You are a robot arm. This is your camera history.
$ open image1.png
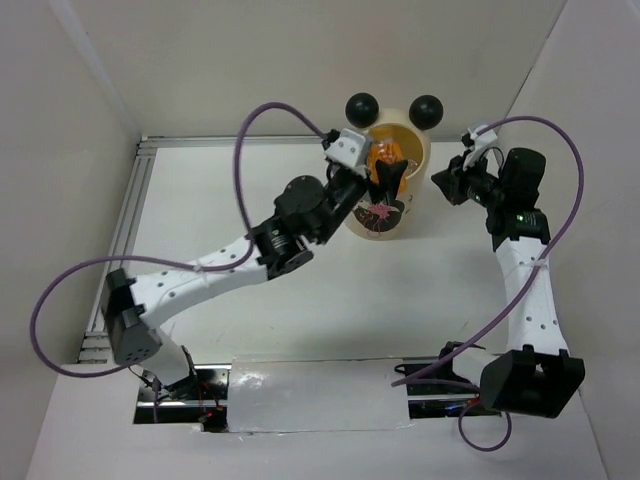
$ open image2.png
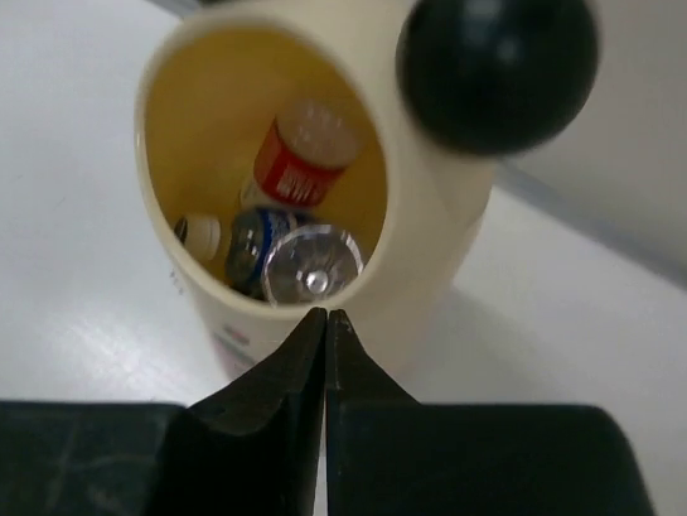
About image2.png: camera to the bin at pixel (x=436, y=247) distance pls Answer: roughly 23.6 cm
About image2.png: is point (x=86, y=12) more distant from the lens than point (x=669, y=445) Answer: yes
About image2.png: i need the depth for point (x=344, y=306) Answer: roughly 21.5 cm
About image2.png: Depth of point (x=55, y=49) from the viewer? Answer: roughly 66.7 cm
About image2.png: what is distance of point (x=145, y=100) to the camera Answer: roughly 23.4 cm
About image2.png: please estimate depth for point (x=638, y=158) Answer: roughly 51.3 cm
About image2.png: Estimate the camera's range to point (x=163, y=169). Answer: roughly 26.1 cm
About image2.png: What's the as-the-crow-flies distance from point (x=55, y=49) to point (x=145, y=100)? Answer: roughly 56.5 cm
